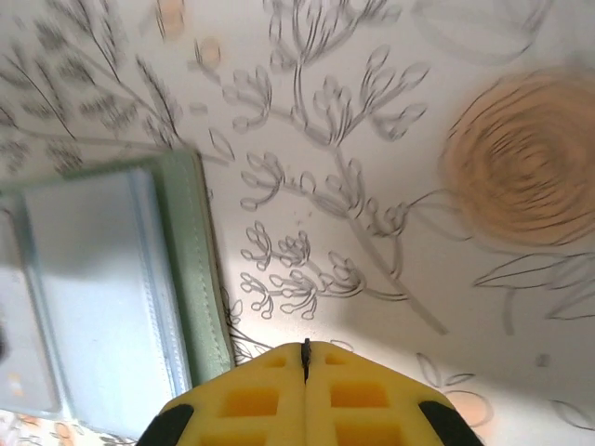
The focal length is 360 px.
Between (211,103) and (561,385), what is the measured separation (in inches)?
4.63

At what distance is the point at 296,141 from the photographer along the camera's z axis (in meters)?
0.100

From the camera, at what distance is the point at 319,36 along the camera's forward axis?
3.63 inches

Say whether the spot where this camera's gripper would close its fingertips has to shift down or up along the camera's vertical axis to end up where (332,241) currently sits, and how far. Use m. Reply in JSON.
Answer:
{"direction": "up", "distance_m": 0.031}

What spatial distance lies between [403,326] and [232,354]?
0.189 feet

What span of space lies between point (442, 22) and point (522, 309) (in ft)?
0.228

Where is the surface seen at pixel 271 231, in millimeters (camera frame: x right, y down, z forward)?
(-8, 3, 107)

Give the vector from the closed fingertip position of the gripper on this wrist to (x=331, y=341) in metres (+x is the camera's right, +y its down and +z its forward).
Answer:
(0.008, -0.001, 0.013)

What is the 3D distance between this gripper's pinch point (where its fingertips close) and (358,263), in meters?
0.029

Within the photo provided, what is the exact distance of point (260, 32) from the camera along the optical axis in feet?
0.320

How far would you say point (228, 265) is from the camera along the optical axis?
0.116 meters

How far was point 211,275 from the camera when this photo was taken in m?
0.115

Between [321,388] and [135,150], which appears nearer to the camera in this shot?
[321,388]

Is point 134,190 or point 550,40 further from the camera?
point 134,190

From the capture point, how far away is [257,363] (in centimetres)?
7.8

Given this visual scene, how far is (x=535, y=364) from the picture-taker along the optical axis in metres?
0.087

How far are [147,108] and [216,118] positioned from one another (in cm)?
2.7

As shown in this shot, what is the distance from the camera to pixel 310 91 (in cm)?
9.6

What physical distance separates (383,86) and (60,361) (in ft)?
0.520

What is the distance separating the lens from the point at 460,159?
8.5 cm

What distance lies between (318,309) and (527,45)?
3.23 inches

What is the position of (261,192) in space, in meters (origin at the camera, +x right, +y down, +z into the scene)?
(-0.011, -0.009, 0.106)

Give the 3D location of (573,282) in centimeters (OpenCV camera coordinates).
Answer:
(6.2, 1.3, 8.1)

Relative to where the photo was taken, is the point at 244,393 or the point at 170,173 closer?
the point at 244,393

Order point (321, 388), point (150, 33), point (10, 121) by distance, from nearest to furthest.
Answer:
point (321, 388), point (150, 33), point (10, 121)

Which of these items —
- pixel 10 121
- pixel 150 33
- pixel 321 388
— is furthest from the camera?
pixel 10 121

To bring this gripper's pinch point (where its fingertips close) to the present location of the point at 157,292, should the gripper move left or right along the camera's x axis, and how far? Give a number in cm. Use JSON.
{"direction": "left", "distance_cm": 4.8}
